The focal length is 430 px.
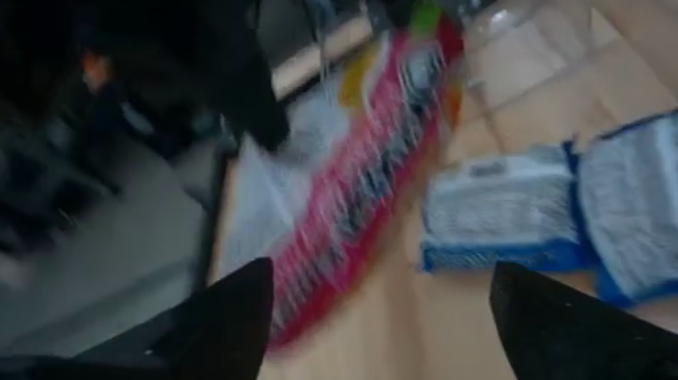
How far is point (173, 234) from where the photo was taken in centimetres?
272.2

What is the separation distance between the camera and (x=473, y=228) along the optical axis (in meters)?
0.33

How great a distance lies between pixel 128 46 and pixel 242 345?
0.12 m

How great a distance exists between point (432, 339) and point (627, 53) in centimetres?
31.3

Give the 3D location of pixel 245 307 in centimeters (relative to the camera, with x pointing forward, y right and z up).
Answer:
(8.3, -1.8, -2.3)

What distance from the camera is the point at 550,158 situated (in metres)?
0.33

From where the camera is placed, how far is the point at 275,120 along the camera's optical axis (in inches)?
6.72

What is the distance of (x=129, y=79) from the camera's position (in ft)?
0.58

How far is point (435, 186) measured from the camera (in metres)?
0.38

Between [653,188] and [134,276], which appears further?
[134,276]

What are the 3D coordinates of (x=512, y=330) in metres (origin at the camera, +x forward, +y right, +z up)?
(0.093, 0.039, -0.032)

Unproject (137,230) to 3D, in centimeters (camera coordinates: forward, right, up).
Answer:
(306.4, -143.4, -29.3)

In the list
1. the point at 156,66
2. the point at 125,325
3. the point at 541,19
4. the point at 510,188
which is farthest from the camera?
the point at 125,325

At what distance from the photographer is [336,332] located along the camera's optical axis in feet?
1.30

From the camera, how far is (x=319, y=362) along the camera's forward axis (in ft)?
1.27

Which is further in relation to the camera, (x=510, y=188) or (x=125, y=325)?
(x=125, y=325)

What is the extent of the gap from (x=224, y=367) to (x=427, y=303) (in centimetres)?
30.4

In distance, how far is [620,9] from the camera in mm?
417

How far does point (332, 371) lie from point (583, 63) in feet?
1.23

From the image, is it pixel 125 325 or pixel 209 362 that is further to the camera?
pixel 125 325

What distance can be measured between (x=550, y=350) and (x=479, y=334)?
10.11 inches

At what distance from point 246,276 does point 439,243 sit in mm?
269

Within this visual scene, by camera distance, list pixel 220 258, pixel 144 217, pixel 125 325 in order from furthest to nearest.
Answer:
1. pixel 144 217
2. pixel 125 325
3. pixel 220 258
